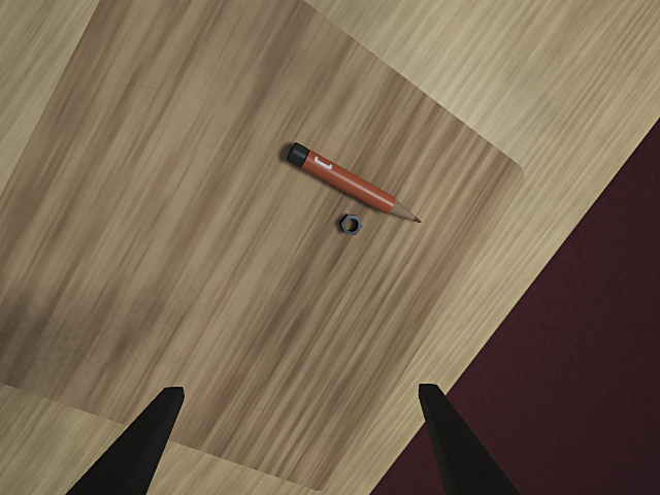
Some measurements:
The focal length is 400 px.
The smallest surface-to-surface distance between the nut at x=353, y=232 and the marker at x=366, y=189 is 1.0 centimeters.
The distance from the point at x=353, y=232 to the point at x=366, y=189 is 3.0 centimeters.
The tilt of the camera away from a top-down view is 18°.
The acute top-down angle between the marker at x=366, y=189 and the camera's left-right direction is 28°.
